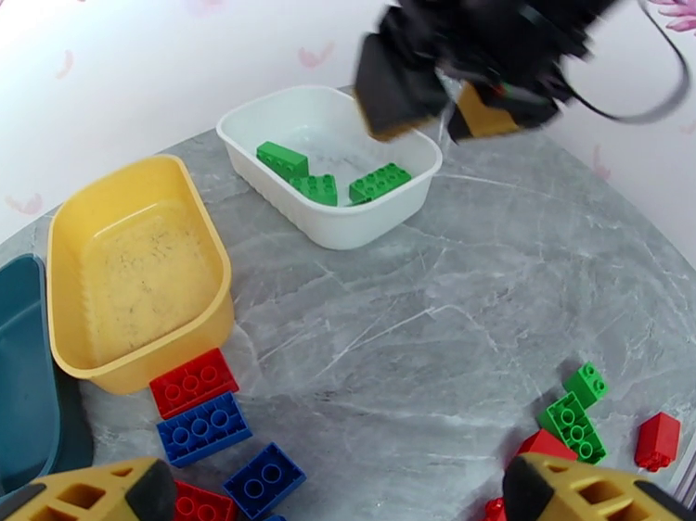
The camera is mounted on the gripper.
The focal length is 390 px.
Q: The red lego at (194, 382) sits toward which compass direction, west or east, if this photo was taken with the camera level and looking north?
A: west
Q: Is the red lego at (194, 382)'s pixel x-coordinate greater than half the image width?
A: no
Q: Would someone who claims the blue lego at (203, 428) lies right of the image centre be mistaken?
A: yes
